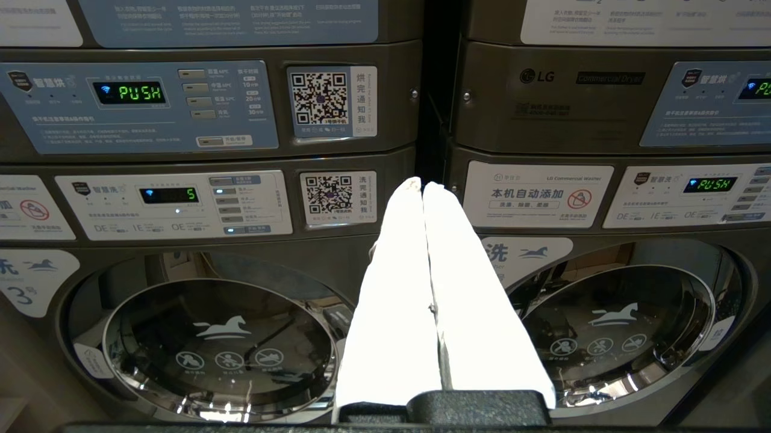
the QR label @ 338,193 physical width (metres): 0.101
